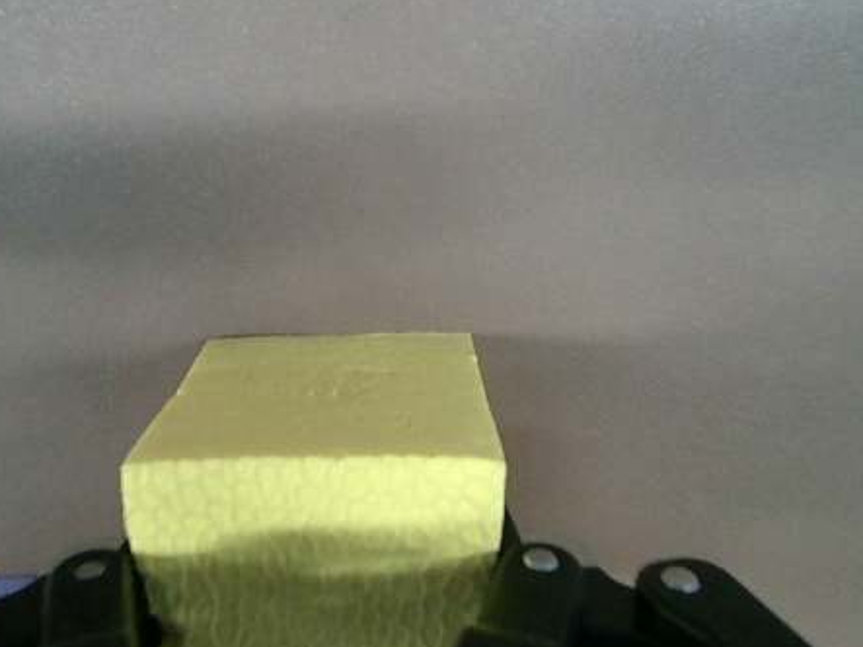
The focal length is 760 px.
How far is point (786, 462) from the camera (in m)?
0.171
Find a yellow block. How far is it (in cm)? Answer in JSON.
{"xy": [312, 490], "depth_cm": 10.8}
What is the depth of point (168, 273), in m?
0.170
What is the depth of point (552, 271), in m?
0.164
